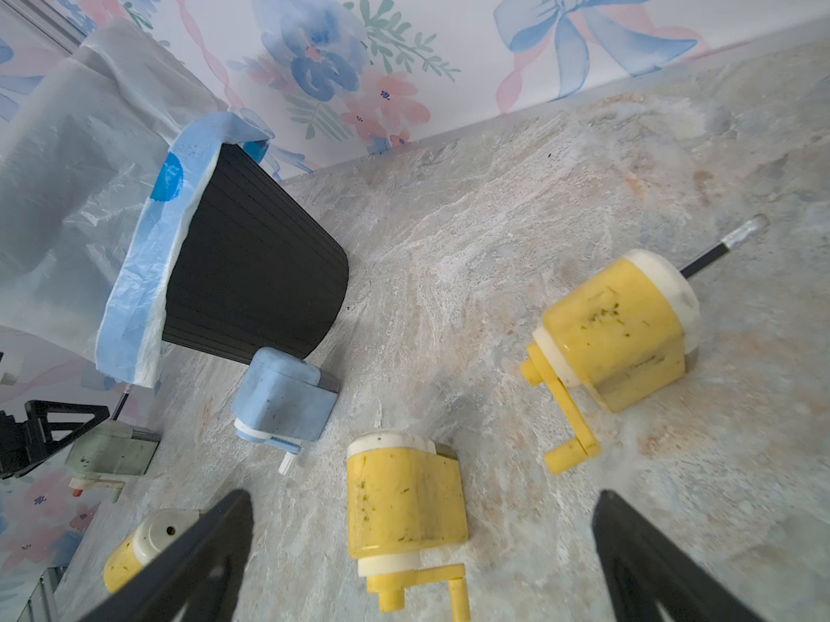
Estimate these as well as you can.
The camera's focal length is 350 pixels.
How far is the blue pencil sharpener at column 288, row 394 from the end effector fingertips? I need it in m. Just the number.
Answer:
0.256
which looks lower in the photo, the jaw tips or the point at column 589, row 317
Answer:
the jaw tips
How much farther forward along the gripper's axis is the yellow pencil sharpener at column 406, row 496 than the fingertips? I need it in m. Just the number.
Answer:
0.072
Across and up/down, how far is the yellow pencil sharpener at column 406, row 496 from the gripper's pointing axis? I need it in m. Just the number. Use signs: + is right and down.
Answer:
[-0.014, 0.092]
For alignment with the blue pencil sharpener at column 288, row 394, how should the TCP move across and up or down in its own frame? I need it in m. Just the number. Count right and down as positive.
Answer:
[-0.128, 0.118]
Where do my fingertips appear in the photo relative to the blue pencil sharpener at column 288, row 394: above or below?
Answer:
below
